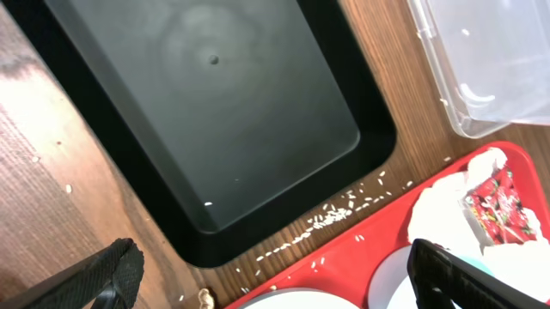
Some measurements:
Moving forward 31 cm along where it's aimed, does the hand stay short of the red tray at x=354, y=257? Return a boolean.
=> False
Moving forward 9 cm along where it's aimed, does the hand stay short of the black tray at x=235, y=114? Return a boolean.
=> True
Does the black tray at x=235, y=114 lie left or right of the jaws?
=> Left.
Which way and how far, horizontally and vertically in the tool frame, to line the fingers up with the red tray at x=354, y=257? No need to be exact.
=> 8 cm to the right, then 13 cm down.
